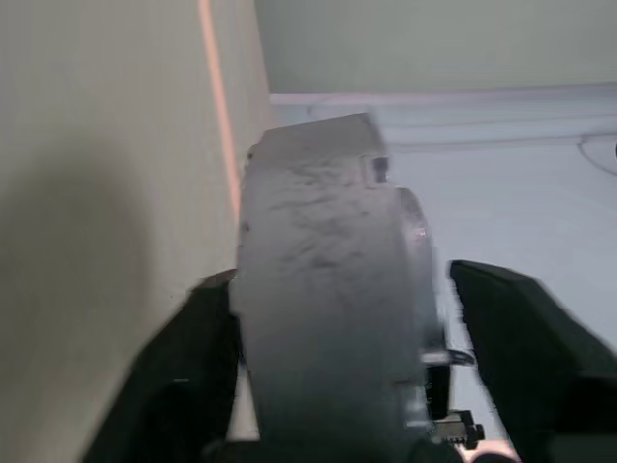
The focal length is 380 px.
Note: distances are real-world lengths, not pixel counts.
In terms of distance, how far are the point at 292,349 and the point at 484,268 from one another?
0.183 feet

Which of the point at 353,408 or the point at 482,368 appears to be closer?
the point at 353,408

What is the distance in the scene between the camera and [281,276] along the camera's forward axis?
0.220 ft

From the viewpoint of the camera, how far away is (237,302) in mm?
68

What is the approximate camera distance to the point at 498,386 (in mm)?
76

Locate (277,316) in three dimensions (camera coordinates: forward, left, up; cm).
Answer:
(6.6, 0.6, -1.4)

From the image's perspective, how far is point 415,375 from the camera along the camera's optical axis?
0.207 feet

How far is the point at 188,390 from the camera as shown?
6.3cm

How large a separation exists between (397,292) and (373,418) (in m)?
0.021

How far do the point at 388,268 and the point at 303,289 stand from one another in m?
0.016

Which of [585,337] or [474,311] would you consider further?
[474,311]

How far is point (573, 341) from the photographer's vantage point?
2.54 inches

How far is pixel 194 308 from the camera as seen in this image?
0.258 ft

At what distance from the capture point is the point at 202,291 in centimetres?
8.3

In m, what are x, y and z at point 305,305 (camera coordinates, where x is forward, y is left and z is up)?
(0.066, 0.001, -0.012)

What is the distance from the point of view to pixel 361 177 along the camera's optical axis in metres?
0.075

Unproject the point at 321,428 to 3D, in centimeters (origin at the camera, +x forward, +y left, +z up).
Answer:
(6.3, -0.2, -3.3)

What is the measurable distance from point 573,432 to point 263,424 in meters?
0.052
